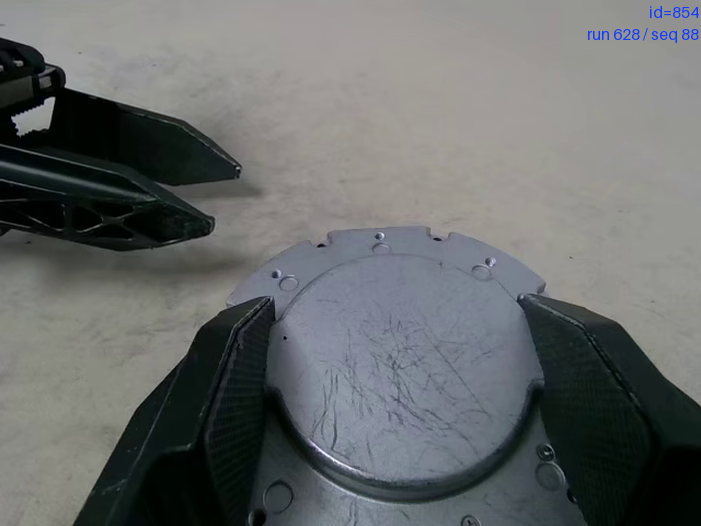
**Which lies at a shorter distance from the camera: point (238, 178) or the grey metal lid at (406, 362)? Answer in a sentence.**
Pretty sure it's the grey metal lid at (406, 362).

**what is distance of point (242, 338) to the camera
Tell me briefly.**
Somewhere near 8.0 centimeters.

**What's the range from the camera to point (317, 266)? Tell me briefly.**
11.5 centimeters from the camera.

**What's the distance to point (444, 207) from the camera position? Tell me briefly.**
About 16.7 centimeters.

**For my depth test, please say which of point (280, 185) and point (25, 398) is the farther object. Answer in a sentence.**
I think point (280, 185).

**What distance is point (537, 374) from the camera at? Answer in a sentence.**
Point (537, 374) sits about 9.0 centimeters away.

